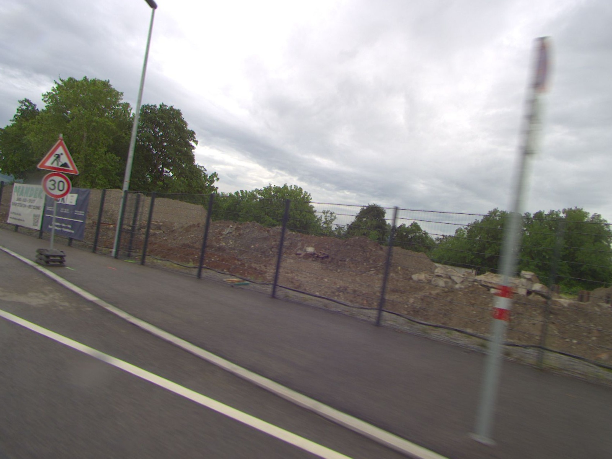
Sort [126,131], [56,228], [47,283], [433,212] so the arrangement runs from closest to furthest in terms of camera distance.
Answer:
[433,212] → [47,283] → [56,228] → [126,131]

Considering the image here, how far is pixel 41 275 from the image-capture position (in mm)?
7878

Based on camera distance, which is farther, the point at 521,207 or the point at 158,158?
the point at 158,158

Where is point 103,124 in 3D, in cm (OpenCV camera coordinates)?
(-3083, -1531, 5840)

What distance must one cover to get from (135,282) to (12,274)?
7.35 feet

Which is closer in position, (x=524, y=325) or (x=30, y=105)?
(x=524, y=325)

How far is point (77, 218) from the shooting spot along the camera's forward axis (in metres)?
13.5

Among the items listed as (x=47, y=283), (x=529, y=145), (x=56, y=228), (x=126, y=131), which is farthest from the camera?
(x=126, y=131)

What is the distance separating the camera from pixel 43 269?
849 centimetres

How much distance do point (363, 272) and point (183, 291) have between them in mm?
14775

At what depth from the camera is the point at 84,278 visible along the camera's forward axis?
7.76 meters

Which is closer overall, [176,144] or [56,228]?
[56,228]

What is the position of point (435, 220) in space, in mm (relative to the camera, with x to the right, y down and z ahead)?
(2154, -141, 6244)

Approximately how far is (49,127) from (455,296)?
6271 cm

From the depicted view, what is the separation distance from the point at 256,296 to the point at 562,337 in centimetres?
1090

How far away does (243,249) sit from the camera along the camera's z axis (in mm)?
26221

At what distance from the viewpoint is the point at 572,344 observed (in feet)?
40.2

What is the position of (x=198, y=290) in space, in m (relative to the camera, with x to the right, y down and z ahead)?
(-2.26, 1.24, 7.95)

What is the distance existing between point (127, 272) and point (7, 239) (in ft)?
25.1

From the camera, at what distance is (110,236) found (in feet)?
86.8

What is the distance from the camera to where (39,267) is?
8515 millimetres

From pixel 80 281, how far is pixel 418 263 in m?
22.9

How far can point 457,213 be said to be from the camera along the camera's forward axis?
6099mm
